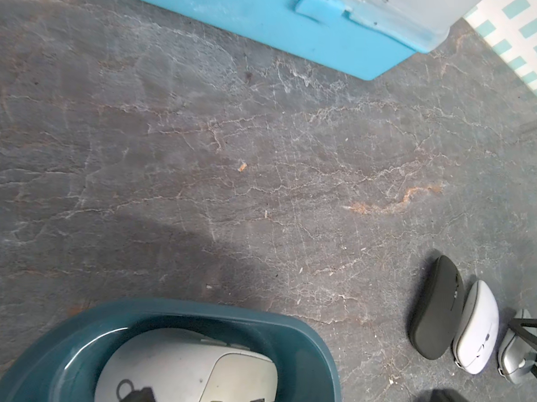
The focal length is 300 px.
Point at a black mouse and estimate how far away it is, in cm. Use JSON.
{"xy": [436, 319], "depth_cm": 31.5}
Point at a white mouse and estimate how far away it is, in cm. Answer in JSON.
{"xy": [475, 340], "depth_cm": 35.0}
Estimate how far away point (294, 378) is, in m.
0.205
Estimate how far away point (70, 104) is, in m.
0.180
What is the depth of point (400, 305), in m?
0.318
